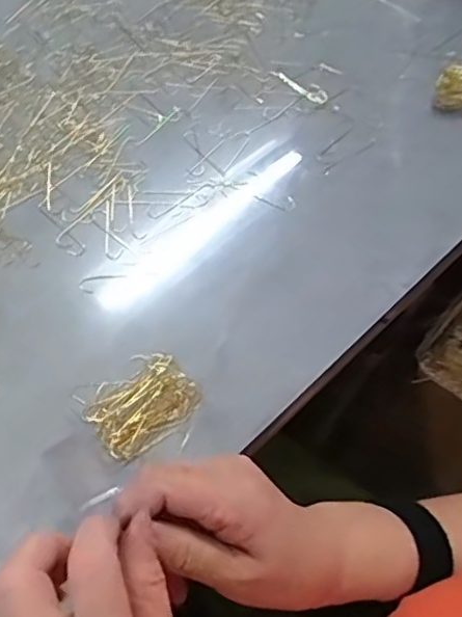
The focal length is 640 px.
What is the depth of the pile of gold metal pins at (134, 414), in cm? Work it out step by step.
Edge pixels: (98, 440), (186, 374)
Real span ≈ 7.6 cm
Span in pixels = √((186 - 98)² + (440 - 374)²) = 110 px
Distance from the camera = focal length · real span / span in pixels = 640 · 7.6 / 110 = 44.2 cm
